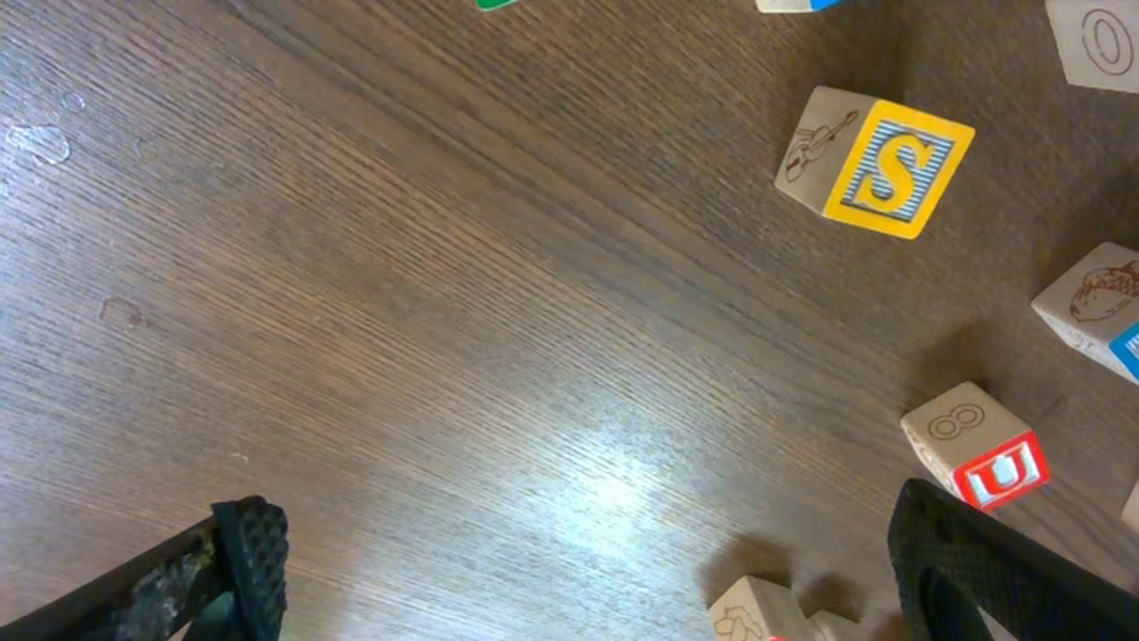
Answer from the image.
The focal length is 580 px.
<question>Would a 5 centimeters slot accommodate the cube at pixel 876,152 widthwise?</question>
<answer>Yes</answer>
<question>length the cube at pixel 876,152 please</question>
<answer>The overall length of the cube at pixel 876,152 works out to 4.2 centimeters.</answer>
<question>Work out how far the cube at pixel 876,152 is from the camera's viewpoint.</question>
<answer>From the viewpoint of this photo, the cube at pixel 876,152 is 14.3 centimeters away.</answer>
